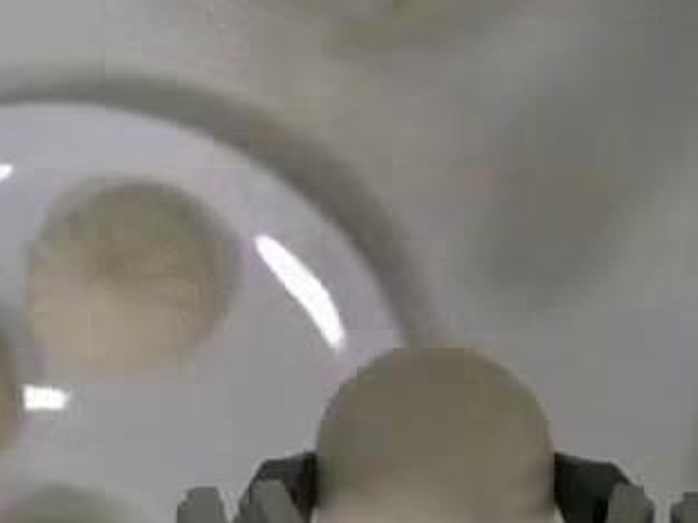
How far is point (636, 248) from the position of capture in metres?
0.448

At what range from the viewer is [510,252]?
17.03 inches

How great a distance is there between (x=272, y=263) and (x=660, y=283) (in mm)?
242

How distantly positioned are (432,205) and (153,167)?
15.3 cm

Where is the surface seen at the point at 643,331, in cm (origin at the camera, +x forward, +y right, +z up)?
(44.6, 18.4, -4.3)

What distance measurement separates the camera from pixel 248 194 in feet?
1.322

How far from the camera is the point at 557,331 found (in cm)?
43.8

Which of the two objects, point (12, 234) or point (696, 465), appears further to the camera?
point (696, 465)

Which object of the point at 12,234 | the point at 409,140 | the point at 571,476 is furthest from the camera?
the point at 409,140

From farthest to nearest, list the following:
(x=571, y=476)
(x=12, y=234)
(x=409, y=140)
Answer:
(x=409, y=140)
(x=12, y=234)
(x=571, y=476)

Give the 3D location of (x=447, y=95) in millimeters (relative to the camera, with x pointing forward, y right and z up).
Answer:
(424, 57, 95)

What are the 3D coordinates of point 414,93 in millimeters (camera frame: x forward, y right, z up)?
(420, 38, 95)

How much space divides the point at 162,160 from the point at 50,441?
0.506ft

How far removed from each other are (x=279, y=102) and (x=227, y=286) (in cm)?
10.4

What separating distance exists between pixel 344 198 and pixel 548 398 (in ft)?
0.564

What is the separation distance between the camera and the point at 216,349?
0.389 meters

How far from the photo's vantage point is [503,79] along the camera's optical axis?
1.413 ft

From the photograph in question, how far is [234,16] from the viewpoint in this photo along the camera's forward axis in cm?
40.3

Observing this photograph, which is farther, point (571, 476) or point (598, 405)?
point (598, 405)

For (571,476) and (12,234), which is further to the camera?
(12,234)

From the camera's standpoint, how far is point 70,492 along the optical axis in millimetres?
380

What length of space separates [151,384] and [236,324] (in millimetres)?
54

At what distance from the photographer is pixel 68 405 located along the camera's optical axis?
0.380 m
